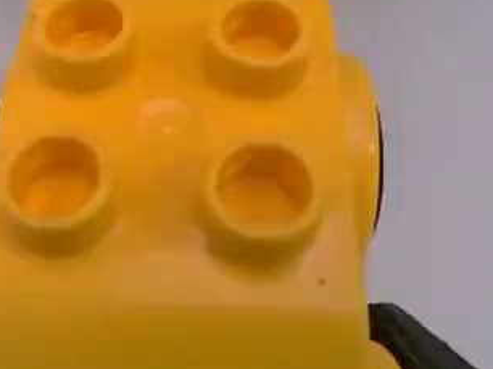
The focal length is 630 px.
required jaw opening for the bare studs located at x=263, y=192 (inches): 0.5
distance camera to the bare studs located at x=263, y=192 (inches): 2.8
